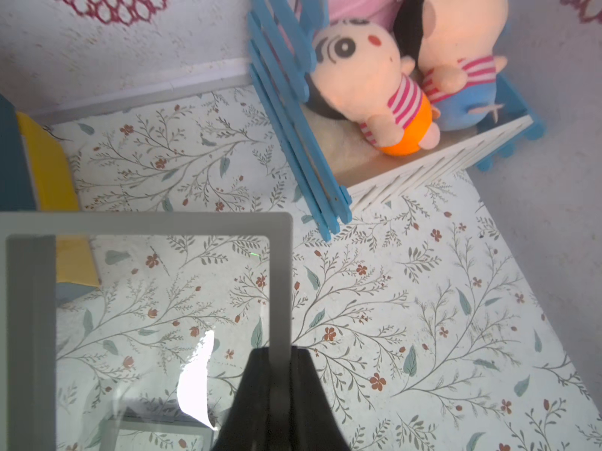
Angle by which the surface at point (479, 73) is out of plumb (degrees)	64°
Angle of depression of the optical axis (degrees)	71°
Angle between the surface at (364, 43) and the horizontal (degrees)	4°
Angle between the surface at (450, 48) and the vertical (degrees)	20°
